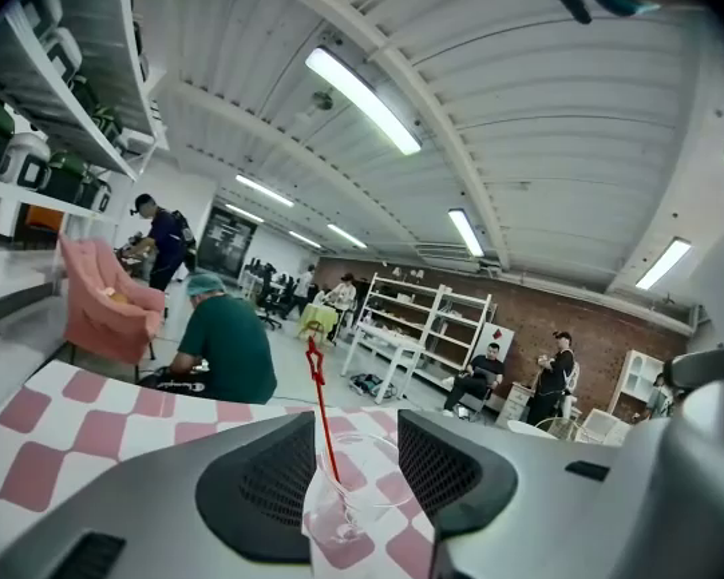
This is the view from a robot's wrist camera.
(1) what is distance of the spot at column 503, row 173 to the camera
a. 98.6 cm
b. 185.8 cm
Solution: b.
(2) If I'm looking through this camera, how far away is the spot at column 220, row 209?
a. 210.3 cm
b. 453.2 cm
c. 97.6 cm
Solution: b.
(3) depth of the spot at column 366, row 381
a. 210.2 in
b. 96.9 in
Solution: b.
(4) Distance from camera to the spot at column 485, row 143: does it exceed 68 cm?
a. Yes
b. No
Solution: a.
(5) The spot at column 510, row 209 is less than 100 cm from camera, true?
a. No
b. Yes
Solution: a.
